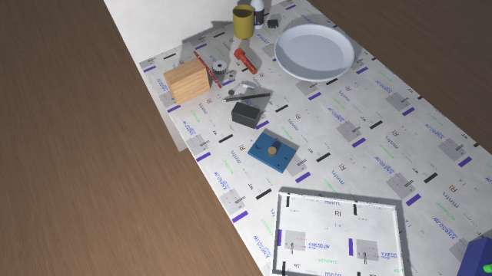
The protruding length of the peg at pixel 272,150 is 0.015 meters.
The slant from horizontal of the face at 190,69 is 0 deg.
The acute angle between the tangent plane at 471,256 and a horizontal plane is 90 deg.
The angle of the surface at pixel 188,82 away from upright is 0 deg.
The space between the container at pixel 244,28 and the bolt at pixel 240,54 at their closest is 0.066 meters.
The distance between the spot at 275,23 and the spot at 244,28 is 0.125 meters.
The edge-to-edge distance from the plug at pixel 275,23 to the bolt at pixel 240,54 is 0.142 meters.
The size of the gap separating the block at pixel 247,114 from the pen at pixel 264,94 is 0.037 meters.
